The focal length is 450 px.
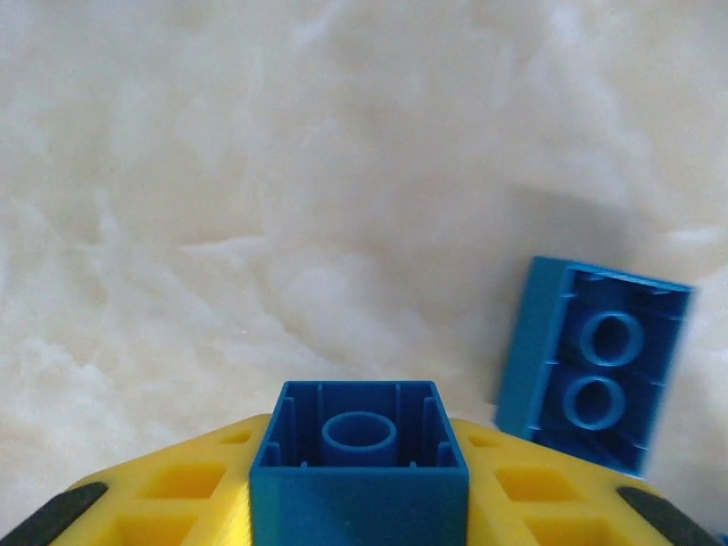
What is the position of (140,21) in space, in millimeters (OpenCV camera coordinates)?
(-55, -66, 113)

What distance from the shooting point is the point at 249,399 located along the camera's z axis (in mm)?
125

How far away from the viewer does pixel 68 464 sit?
126mm

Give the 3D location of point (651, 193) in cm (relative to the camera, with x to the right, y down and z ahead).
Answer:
(8.2, -2.3, 12.3)

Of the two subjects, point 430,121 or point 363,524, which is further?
point 430,121

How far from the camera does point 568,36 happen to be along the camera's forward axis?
11.7 centimetres

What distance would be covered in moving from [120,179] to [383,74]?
75 mm

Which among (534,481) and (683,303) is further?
(683,303)

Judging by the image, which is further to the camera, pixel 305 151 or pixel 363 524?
pixel 305 151

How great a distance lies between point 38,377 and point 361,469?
0.10 m

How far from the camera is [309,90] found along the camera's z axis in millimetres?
117

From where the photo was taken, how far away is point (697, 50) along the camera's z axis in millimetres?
119

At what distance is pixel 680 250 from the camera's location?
0.12 meters

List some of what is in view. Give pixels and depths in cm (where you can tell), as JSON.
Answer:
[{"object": "small blue brick", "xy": [358, 461]}, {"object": "table", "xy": [284, 171], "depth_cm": 11.9}]

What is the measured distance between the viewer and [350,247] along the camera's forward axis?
0.399 feet

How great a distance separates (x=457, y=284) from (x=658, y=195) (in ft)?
0.20

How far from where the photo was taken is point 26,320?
0.396 feet

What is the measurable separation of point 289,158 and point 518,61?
66 mm
